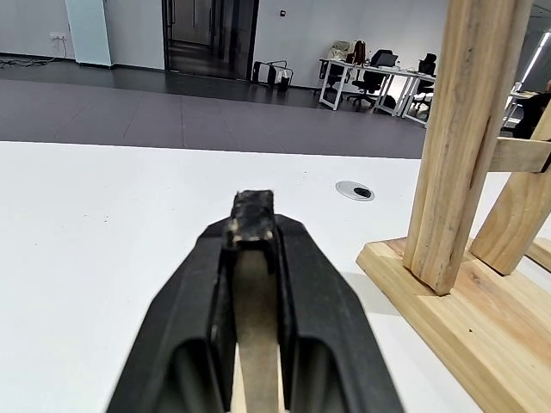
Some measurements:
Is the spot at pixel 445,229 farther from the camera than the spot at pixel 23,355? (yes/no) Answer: yes
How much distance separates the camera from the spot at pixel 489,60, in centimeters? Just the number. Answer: 14.1
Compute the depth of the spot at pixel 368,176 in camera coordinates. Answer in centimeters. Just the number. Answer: 48.1
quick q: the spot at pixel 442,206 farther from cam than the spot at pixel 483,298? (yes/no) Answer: no
